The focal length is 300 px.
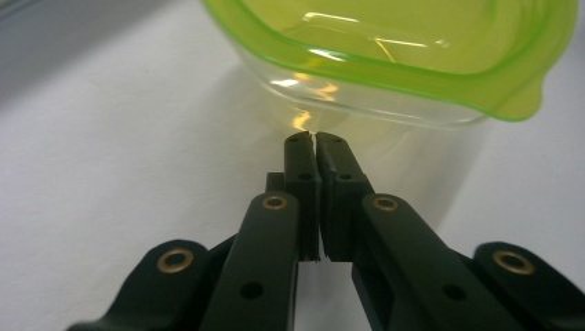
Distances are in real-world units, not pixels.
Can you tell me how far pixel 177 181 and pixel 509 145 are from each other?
0.144 m

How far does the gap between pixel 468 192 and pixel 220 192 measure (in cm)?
10.0

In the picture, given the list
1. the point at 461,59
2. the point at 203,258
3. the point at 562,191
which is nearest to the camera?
the point at 203,258

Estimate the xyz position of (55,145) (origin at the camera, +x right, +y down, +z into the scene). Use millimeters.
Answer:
(-90, -8, 112)

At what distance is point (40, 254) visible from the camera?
0.097 m

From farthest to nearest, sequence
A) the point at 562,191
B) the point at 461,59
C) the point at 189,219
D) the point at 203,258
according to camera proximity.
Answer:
the point at 461,59 → the point at 562,191 → the point at 189,219 → the point at 203,258

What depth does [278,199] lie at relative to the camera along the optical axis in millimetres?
79

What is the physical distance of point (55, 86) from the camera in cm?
12.2

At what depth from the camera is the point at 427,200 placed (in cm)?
12.0

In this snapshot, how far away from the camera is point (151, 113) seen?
122 millimetres

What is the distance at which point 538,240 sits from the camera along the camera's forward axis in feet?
0.387

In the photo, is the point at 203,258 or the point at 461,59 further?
the point at 461,59

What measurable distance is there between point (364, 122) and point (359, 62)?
1.16 inches

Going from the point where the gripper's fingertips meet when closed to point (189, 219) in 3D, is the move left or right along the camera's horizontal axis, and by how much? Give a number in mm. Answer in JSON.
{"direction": "left", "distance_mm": 47}

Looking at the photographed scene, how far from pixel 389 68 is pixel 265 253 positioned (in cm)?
10.5

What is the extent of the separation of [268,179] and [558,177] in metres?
0.130

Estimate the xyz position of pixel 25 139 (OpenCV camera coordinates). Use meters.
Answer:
(-0.101, -0.010, 0.112)

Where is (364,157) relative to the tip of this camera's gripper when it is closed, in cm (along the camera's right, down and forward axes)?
(2.0, -0.5, 1.3)

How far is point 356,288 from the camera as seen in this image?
0.079 m

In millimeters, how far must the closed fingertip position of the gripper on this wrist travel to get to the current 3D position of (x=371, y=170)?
25

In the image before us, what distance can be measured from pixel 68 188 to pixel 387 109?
0.126 metres

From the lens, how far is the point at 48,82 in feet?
0.402

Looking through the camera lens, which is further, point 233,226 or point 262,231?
point 233,226

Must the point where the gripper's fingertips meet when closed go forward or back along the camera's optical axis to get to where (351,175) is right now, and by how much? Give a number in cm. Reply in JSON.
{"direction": "back", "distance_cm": 2.9}

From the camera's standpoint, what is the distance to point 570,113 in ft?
0.480

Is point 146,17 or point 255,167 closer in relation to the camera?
point 255,167

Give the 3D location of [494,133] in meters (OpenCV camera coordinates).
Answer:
(0.093, -0.015, 0.136)
